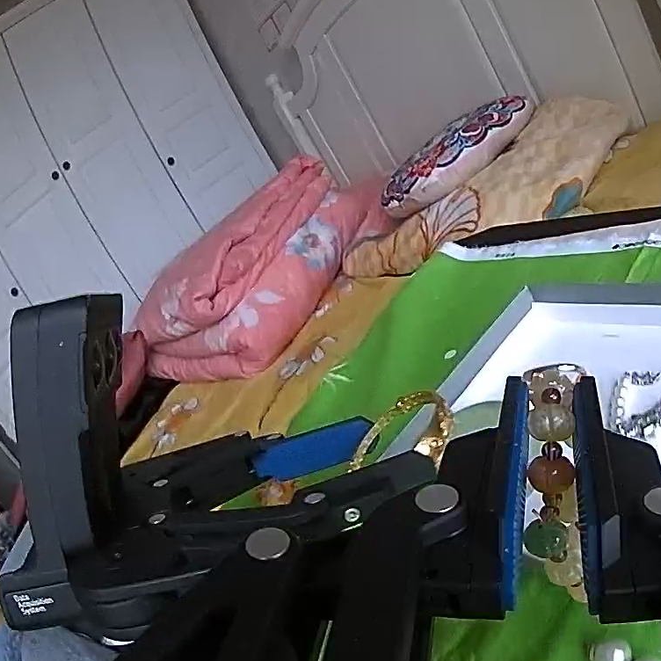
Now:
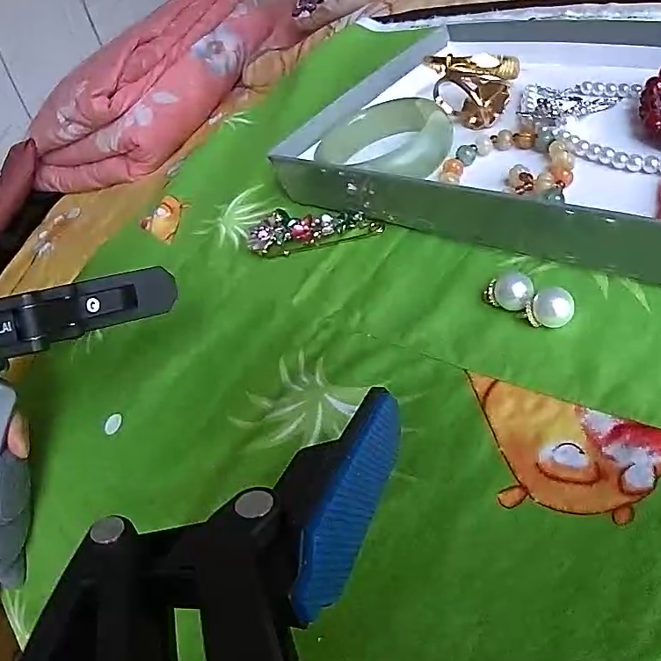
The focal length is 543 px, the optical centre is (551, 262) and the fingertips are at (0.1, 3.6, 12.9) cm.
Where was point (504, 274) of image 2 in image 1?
[604, 641]
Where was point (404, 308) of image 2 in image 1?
[513, 656]
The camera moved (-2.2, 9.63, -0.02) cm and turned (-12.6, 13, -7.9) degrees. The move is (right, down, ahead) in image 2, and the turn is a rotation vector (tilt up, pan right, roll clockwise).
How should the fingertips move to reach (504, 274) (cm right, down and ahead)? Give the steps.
Same point in image 1: (604, 641)
Lens distortion: too large to triangulate
Depth by eye ≈ 18.7 cm
Right of the camera = (x − centre x) × depth / focal length = (504 − 551) × 18.7 / 543 = -1.6 cm
Down from the camera = (y − centre y) × depth / focal length = (274 − 262) × 18.7 / 543 = 0.4 cm
Offset = (right, down, depth) − fingertips = (-1.6, 0.4, 18.7) − (0.1, 3.6, 12.9) = (-1.7, -3.2, 5.8) cm
Is that point where the fingertips would close? no
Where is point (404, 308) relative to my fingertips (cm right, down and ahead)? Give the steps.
Same point in image 1: (513, 656)
Lens distortion: too large to triangulate
Depth by eye ≈ 20.0 cm
Right of the camera = (x − centre x) × depth / focal length = (404 − 551) × 20.0 / 543 = -5.4 cm
Down from the camera = (y − centre y) × depth / focal length = (308 − 262) × 20.0 / 543 = 1.7 cm
Offset = (right, down, depth) − fingertips = (-5.4, 1.7, 20.0) − (0.1, 3.6, 12.9) = (-5.5, -1.9, 7.1) cm
Is that point where the fingertips would close? no
